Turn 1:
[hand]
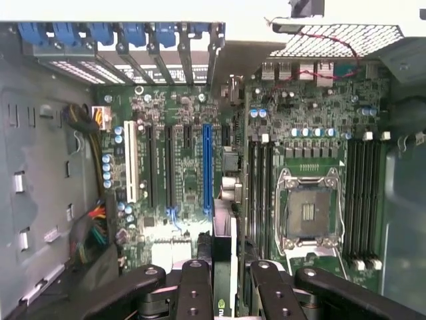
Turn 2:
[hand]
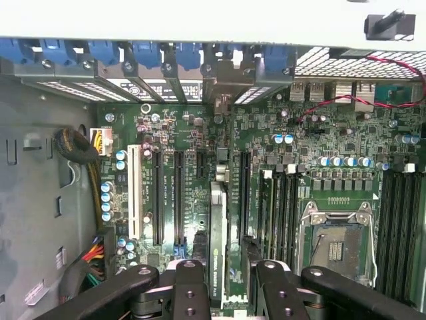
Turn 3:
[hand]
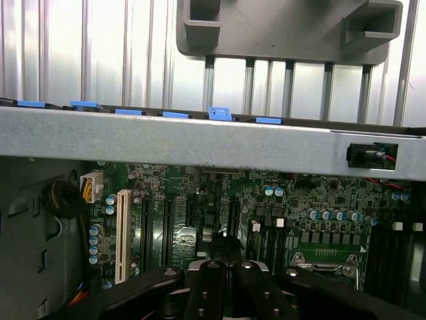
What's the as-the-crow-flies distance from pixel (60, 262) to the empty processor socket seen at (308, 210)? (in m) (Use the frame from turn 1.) 0.253 m.
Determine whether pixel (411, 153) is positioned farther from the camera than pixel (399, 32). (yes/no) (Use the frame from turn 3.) No.
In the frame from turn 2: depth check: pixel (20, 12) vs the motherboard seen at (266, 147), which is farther The motherboard seen at (266, 147).
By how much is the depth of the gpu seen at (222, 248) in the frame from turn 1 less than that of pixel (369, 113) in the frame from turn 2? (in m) 0.127 m.
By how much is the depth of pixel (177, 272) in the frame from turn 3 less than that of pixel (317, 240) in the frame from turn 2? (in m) 0.159 m.
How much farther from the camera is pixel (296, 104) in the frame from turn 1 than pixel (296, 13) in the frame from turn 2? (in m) 0.193 m.
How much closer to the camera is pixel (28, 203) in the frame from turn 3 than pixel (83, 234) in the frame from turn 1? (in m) 0.060 m.
